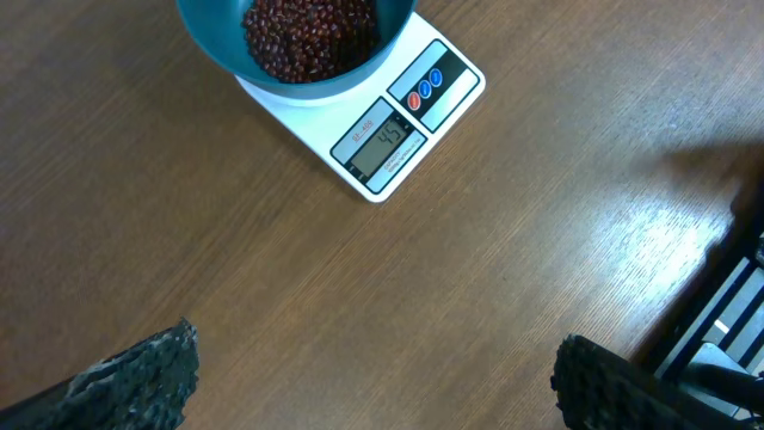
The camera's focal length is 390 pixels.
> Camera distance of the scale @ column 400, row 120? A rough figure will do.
336 millimetres
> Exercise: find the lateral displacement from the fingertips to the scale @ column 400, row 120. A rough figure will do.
15 millimetres right
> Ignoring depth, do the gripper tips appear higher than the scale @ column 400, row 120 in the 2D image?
no
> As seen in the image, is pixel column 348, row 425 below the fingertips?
yes
